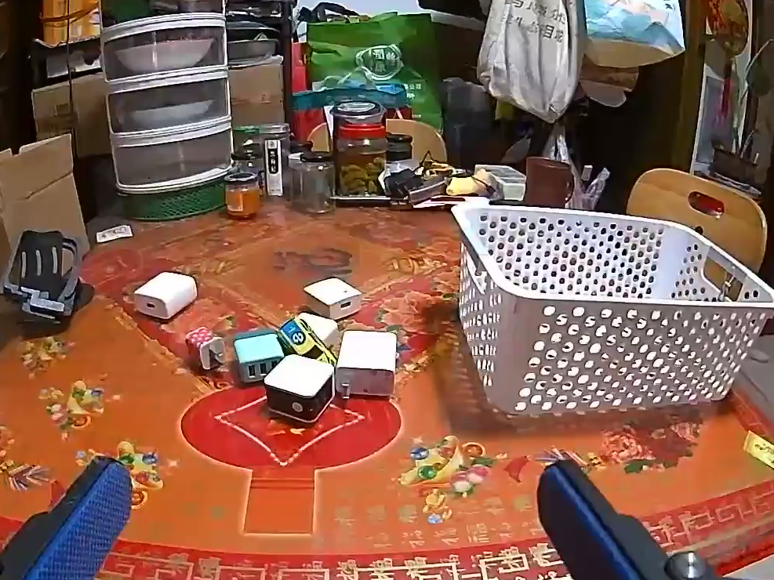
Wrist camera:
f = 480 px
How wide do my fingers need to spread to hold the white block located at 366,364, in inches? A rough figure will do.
approximately 2 inches

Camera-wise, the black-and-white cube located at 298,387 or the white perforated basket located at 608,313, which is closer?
the white perforated basket

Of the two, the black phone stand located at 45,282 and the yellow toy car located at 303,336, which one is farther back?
the black phone stand

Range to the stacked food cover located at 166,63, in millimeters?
approximately 742 millimeters

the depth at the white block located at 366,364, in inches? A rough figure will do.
approximately 16 inches

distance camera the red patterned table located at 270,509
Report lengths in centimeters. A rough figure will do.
approximately 32 centimeters

